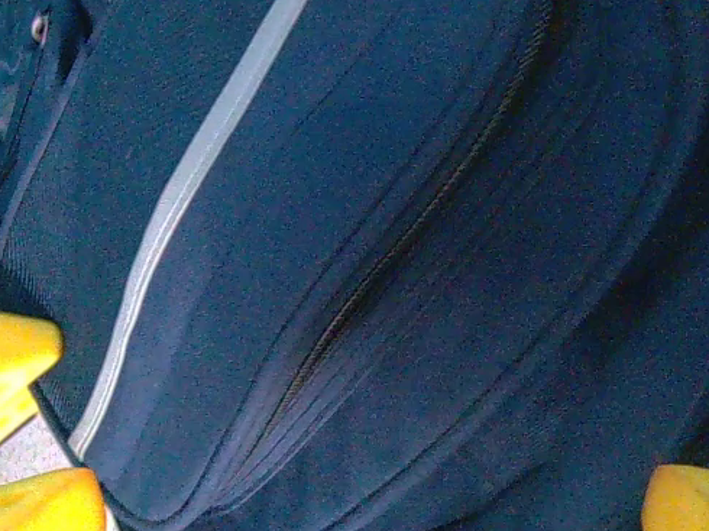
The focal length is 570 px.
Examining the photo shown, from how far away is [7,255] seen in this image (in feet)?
0.810

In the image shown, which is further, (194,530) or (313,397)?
(194,530)

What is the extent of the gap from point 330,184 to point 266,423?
0.067 metres

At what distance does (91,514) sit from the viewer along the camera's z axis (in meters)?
0.091

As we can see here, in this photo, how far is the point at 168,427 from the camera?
0.169m

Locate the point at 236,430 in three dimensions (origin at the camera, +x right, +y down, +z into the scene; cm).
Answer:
(-3.2, 4.5, 15.3)

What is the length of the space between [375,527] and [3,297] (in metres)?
0.197

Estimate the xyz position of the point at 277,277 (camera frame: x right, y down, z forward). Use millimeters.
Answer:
(-19, 3, 140)

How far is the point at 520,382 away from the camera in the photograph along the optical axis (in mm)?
136

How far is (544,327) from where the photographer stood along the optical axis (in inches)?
5.18

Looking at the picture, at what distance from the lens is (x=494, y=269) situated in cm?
13.6

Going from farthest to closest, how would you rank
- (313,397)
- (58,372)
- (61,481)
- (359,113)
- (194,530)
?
(58,372), (194,530), (313,397), (359,113), (61,481)

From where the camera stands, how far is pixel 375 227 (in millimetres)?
128

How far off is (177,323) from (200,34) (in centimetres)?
8.6

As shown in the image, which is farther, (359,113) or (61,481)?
(359,113)

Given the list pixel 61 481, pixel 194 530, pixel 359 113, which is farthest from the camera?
pixel 194 530

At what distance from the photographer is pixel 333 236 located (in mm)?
131

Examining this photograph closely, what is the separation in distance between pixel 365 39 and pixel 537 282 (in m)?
0.067

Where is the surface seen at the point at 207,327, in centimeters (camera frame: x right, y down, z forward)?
(-4.0, 1.7, 15.4)

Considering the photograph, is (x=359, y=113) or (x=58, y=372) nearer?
(x=359, y=113)

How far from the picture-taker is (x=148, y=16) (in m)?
0.187

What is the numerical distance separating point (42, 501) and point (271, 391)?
7.2 cm

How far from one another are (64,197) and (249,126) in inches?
4.50
